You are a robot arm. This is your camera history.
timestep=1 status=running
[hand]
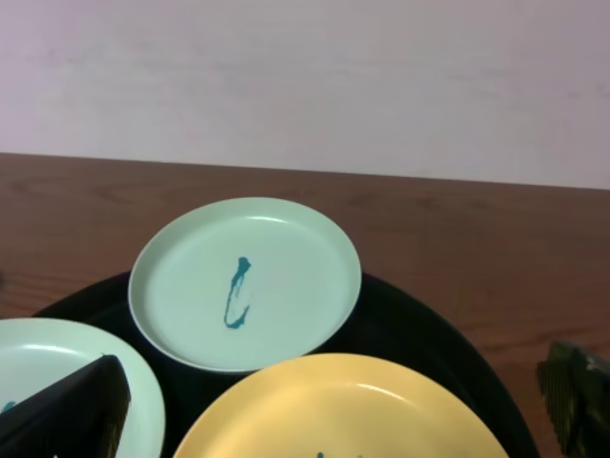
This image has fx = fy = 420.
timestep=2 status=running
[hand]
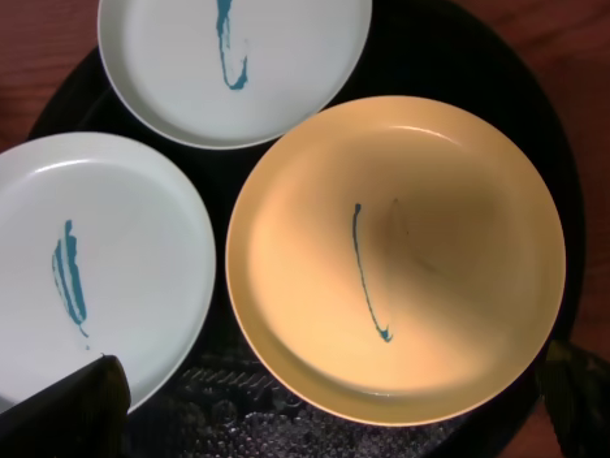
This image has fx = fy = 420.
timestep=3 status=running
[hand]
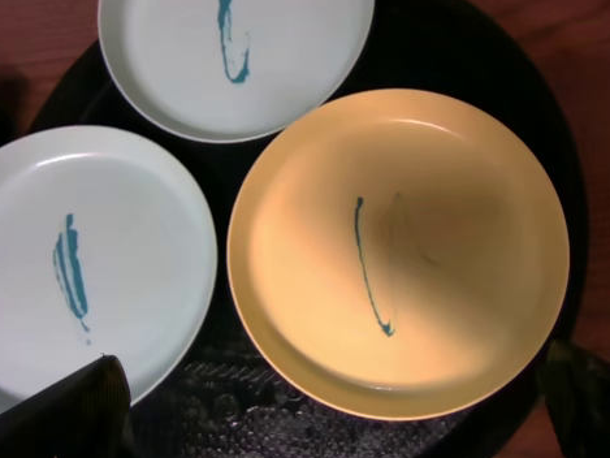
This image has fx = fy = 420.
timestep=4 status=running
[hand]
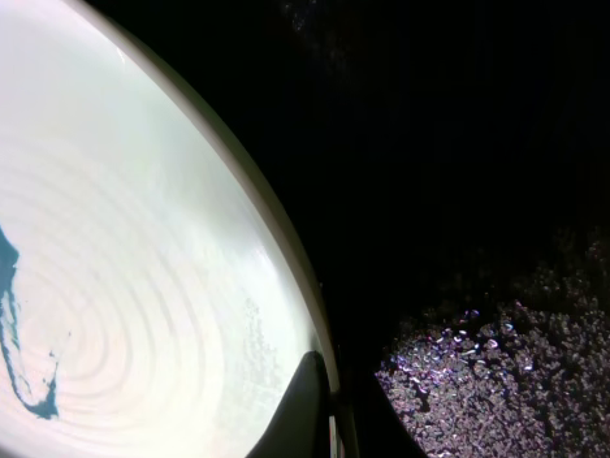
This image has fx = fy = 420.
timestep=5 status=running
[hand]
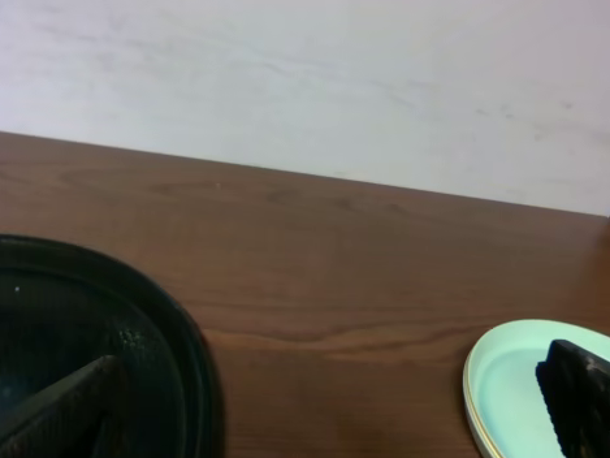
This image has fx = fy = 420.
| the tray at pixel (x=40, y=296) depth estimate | 325 millimetres. |
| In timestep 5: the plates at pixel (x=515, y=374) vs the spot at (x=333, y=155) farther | The spot at (x=333, y=155). |
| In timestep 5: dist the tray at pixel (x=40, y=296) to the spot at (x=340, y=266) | 257 millimetres. |
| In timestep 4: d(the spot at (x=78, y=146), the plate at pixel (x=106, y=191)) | 11 millimetres. |
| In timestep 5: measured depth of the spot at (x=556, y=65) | 546 millimetres. |
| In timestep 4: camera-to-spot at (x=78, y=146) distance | 96 millimetres. |
